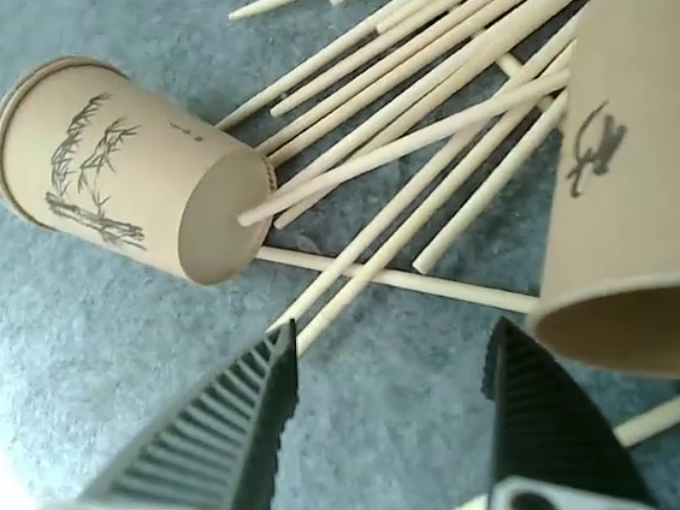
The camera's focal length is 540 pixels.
Now find how far the surface at (x=386, y=19) is from the surface at (x=7, y=189). I need it in cm. Digits only.
Answer: 16.3
Depth reading at the surface at (x=252, y=410) in cm? Digits only.
Answer: 9.8
Let me know the depth of the surface at (x=22, y=101). I need it in cm. Digits only.
Answer: 20.6
How far into the scene is the surface at (x=90, y=146), counting from the camera in cm? Digits only.
Answer: 19.3
